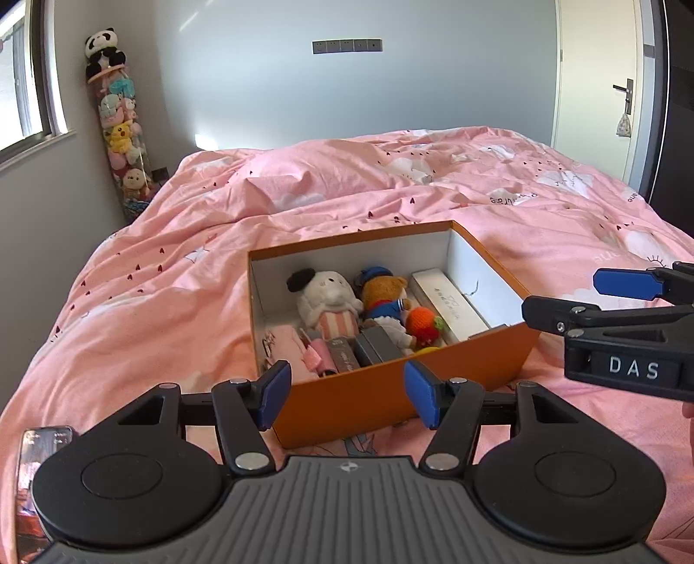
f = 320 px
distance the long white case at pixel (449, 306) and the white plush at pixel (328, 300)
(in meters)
0.161

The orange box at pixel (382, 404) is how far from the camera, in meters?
0.271

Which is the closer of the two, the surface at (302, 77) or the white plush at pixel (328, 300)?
white plush at pixel (328, 300)

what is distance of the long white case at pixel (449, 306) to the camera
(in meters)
0.410

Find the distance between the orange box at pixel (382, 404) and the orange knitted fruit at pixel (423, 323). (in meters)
0.136

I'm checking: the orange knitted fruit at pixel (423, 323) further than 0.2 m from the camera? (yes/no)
Yes

